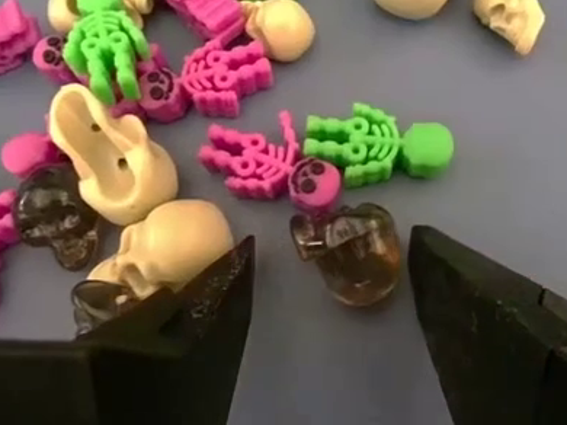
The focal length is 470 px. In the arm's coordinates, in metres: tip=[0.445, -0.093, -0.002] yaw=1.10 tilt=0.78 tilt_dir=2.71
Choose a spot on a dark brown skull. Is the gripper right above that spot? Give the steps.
Dark brown skull: pixel (346, 252)
Going straight down, the gripper lands at: (322, 250)
Gap right in the picture ≈ 0.004 m
Gap up in the picture ≈ -0.004 m
Picture right, in the arm's axes = (cos(yaw), sin(yaw)) = (cos(1.10), sin(1.10)) = (0.454, 0.891)
Picture up, in the arm's axes = (-sin(yaw), cos(yaw)) = (-0.891, 0.454)
Move = gap right × picture right + gap up × picture up = 0.004 × (0.454, 0.891) + (-0.004) × (-0.891, 0.454) = (0.005, 0.002) m
Goal = tip + move = (0.445, -0.093) + (0.005, 0.002) = (0.450, -0.091) m
Length of the move = √(0.005² + 0.002²) = 0.005 m
Lined up (within 0.02 m)? 0.005 < 0.02, so yes
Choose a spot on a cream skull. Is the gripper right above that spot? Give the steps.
Cream skull: pixel (166, 248)
Going straight down, the gripper lands at: (322, 250)
Gap right in the picture ≈ -0.033 m
Gap up in the picture ≈ -0.003 m
Picture right, in the arm's axes = (cos(yaw), sin(yaw)) = (cos(1.10), sin(1.10)) = (0.454, 0.891)
Picture up, in the arm's axes = (-sin(yaw), cos(yaw)) = (-0.891, 0.454)
Move = gap right × picture right + gap up × picture up = -0.033 × (0.454, 0.891) + (-0.003) × (-0.891, 0.454) = (-0.012, -0.031) m
Goal = tip + move = (0.445, -0.093) + (-0.012, -0.031) = (0.433, -0.124) m
Length of the move = √((-0.012)² + (-0.031)²) = 0.033 m
Lined up (within 0.02 m)? 0.033 ≥ 0.02, so no
